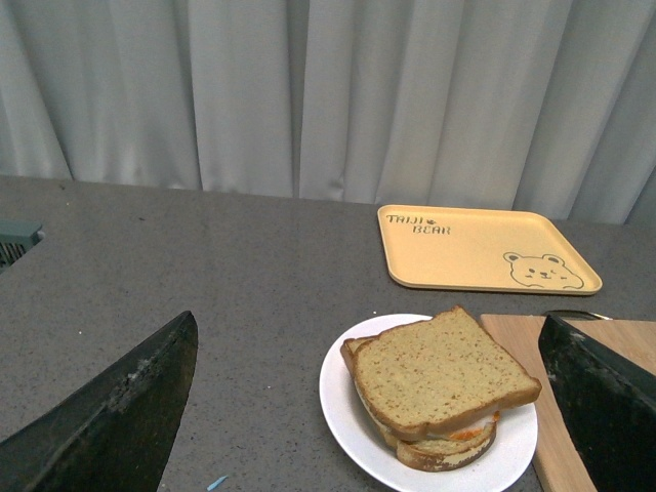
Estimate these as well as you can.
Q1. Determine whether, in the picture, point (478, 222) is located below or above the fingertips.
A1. above

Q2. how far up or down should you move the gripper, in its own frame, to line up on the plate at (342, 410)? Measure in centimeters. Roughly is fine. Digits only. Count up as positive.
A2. -23

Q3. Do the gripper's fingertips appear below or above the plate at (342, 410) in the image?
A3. above

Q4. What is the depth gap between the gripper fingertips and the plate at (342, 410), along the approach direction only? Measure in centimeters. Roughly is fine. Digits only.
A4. 17

